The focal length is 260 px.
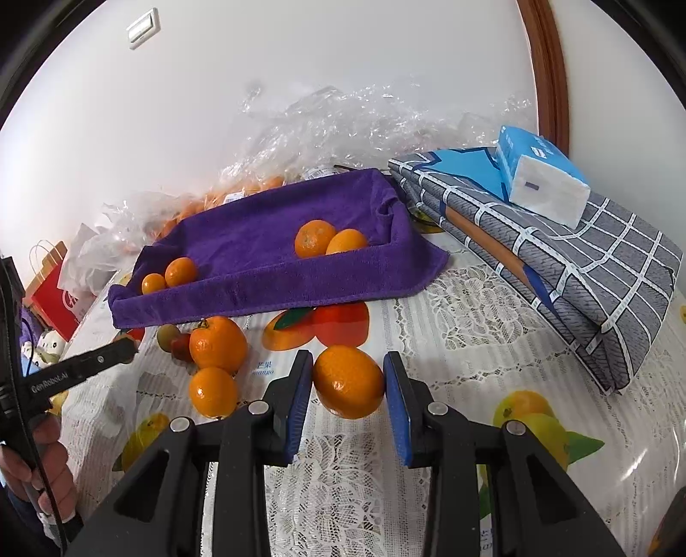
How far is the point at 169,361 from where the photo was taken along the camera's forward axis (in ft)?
0.628

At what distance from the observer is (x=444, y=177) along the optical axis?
0.234 m

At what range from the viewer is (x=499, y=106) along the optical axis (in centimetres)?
36.3

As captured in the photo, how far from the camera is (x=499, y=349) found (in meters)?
0.144

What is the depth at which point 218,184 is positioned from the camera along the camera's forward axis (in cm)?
44.9

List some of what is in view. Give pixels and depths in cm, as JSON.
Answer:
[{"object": "orange", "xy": [348, 381], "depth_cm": 10.0}]

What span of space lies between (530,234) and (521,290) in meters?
0.042

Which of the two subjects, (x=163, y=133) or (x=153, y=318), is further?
(x=163, y=133)

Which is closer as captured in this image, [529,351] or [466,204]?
[529,351]

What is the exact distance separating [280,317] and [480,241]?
0.570 ft

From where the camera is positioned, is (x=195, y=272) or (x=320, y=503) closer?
(x=320, y=503)

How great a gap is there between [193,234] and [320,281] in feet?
0.966

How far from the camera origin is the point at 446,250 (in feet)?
0.740

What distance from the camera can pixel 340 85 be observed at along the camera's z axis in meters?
0.369

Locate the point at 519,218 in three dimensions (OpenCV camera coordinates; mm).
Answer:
(129, -56, 164)

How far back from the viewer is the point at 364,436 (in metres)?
0.125

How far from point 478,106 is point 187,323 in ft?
1.925

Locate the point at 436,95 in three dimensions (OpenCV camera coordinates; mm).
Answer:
(162, -363, 369)
